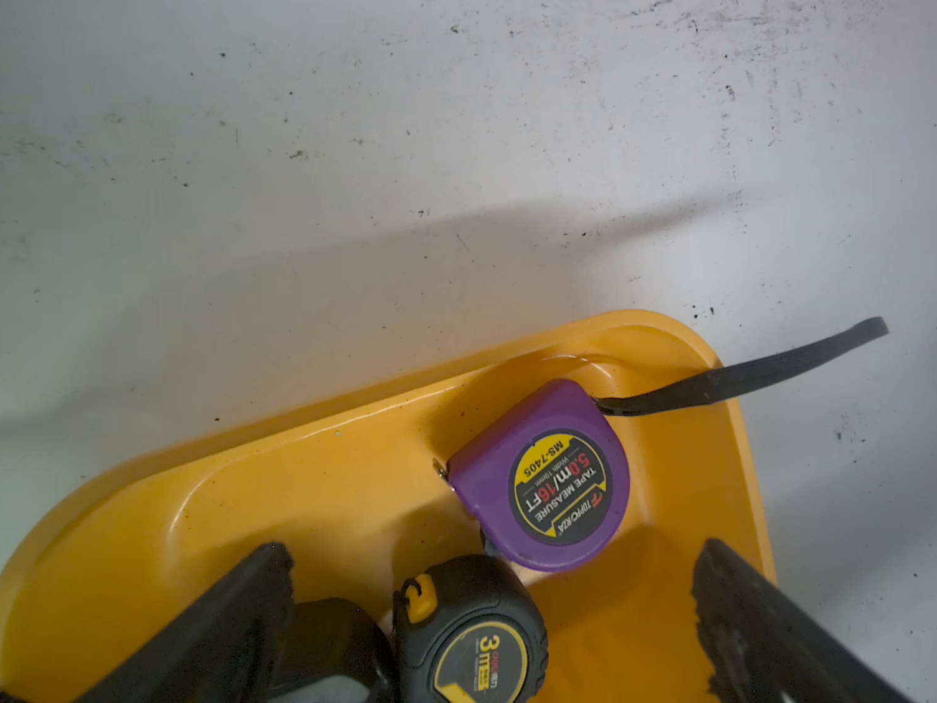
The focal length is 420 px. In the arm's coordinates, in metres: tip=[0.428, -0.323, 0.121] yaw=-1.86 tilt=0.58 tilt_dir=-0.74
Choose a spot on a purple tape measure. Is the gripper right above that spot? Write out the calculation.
Purple tape measure: at (540, 475)
Going straight down, the gripper lands at: (433, 450)
Gap right in the image ~ 0.041 m
Gap up in the image ~ -0.005 m
Image right, in the arm's axes = (cos(yaw), sin(yaw)) = (cos(-1.86), sin(-1.86)) = (-0.285, -0.958)
Image up, in the arm's axes = (-sin(yaw), cos(yaw)) = (0.958, -0.285)
Move = gap right * image right + gap up * image up = 0.041 * (-0.285, -0.958) + (-0.005) * (0.958, -0.285) = (-0.016, -0.038) m
Goal = tip + move = (0.428, -0.323) + (-0.016, -0.038) = (0.412, -0.361) m
Distance to move = sqrt((-0.016)**2 + (-0.038)**2) = 0.041 m
Lined up (within 0.02 m)? 0.041 >= 0.02, so no
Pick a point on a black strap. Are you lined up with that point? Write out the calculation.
Black strap: at (719, 384)
Going straight down, the gripper lands at: (433, 450)
Gap right in the image ~ 0.101 m
Gap up in the image ~ 0.032 m
Image right, in the arm's axes = (cos(yaw), sin(yaw)) = (cos(-1.86), sin(-1.86)) = (-0.285, -0.958)
Image up, in the arm's axes = (-sin(yaw), cos(yaw)) = (0.958, -0.285)
Move = gap right * image right + gap up * image up = 0.101 * (-0.285, -0.958) + 0.032 * (0.958, -0.285) = (0.002, -0.106) m
Goal = tip + move = (0.428, -0.323) + (0.002, -0.106) = (0.430, -0.429) m
Distance to move = sqrt(0.002**2 + (-0.106)**2) = 0.106 m
Lined up (within 0.02 m)? 0.106 >= 0.02, so no
